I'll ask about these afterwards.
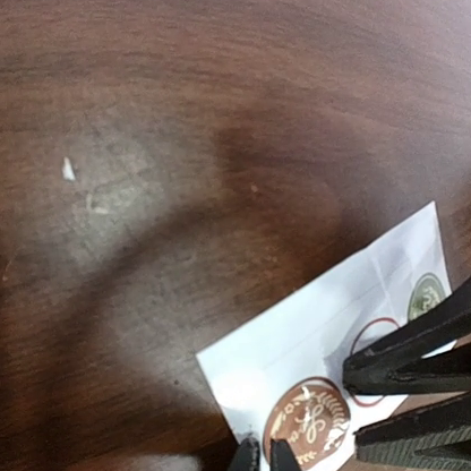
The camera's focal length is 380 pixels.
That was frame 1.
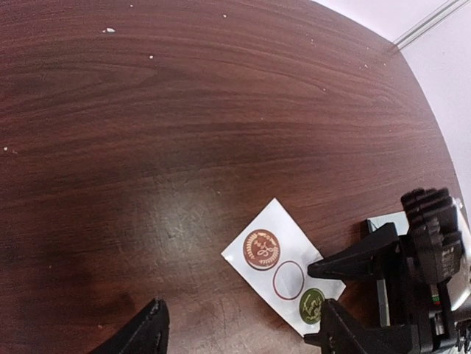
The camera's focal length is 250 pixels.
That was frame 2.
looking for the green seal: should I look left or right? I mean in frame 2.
right
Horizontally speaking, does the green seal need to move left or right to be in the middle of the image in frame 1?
left
